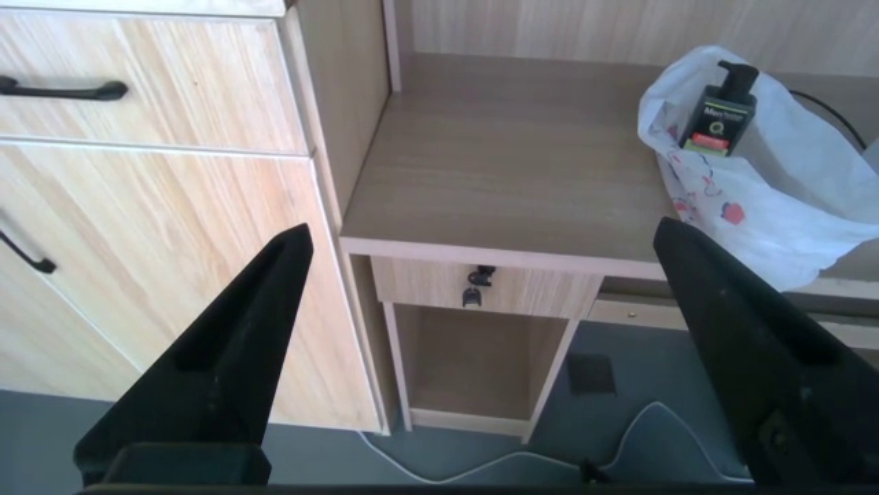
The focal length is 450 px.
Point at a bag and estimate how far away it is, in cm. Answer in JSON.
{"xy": [769, 206], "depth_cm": 40.7}
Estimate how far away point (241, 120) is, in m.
0.408
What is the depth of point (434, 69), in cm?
74.2
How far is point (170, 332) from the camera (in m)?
0.782
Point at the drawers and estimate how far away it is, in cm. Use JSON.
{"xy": [151, 102], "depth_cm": 40.5}
